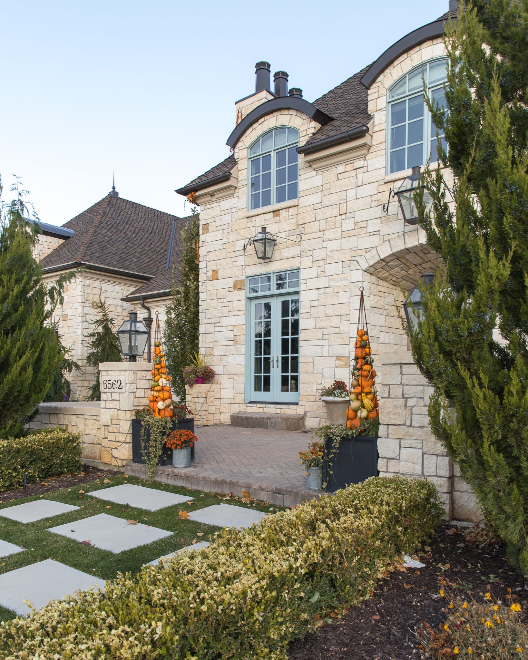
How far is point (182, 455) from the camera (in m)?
5.73
